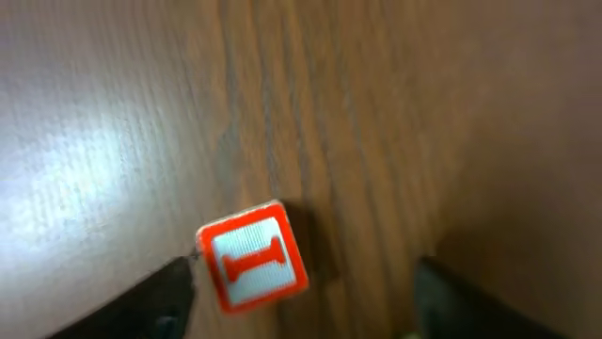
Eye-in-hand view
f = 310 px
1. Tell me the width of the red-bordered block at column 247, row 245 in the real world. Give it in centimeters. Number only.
2.8
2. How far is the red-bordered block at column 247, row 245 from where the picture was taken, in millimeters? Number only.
97
